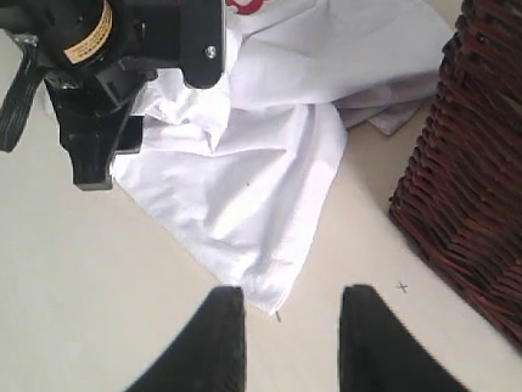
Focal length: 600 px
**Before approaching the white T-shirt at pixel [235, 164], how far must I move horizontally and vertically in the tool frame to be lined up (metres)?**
0.044 left, 0.114 down

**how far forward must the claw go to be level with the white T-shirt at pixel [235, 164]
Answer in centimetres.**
39.9

